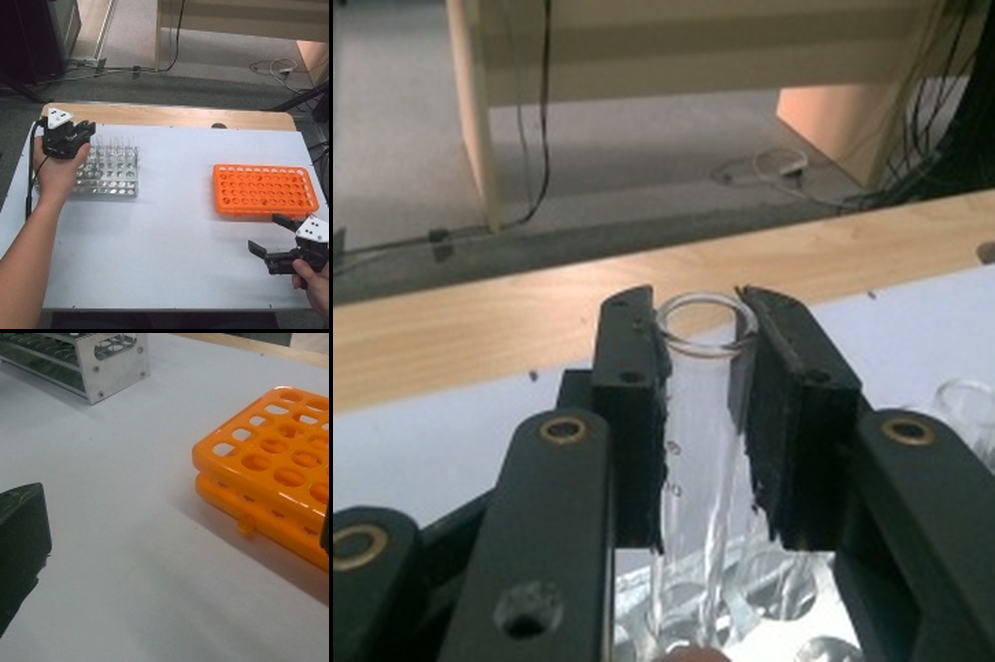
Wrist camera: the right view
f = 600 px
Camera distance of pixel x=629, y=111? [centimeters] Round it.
approximately 222 cm
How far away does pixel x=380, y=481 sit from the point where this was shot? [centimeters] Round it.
approximately 23 cm
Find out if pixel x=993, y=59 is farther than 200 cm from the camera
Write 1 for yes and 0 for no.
0
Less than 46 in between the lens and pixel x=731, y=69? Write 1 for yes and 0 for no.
0
